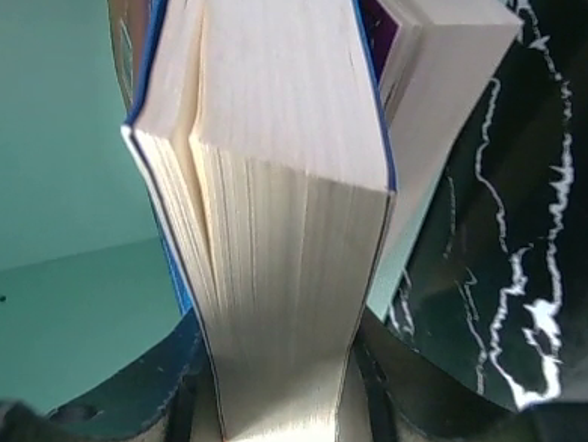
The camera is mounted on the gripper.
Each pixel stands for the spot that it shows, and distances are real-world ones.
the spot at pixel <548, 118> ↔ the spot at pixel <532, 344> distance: 61 mm
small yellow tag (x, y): No small yellow tag in this image
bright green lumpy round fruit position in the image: Not in the image
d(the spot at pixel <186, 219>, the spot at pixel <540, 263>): 106 mm
